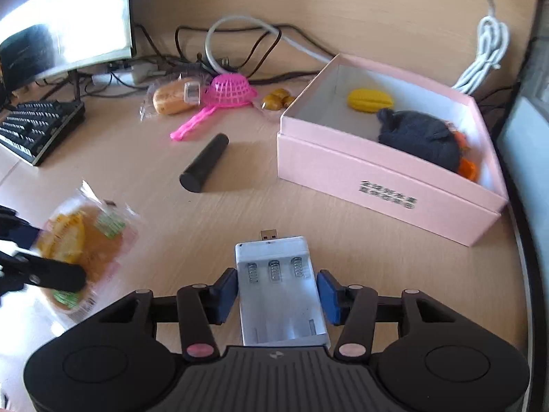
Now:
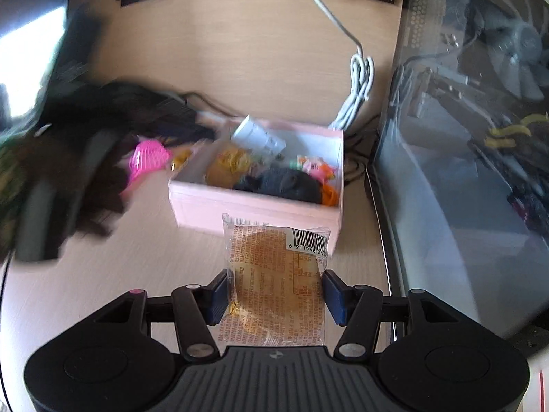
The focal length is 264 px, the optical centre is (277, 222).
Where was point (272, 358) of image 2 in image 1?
on the gripper
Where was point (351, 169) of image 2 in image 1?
hidden
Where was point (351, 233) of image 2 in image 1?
hidden
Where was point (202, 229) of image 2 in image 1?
[317, 186]
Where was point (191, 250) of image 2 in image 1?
[301, 214]
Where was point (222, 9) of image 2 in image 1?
out of view
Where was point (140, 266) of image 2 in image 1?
[225, 230]
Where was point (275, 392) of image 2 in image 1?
on the gripper
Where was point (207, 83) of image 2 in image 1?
[308, 16]
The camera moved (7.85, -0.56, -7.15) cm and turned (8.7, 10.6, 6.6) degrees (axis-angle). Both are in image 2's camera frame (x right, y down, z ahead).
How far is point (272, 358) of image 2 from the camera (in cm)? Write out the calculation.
In image 1: it moves with the camera, so can't triangulate
Depth ≈ 5.6 cm
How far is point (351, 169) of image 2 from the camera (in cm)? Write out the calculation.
In image 1: hidden, so can't triangulate
Depth ≈ 42.4 cm
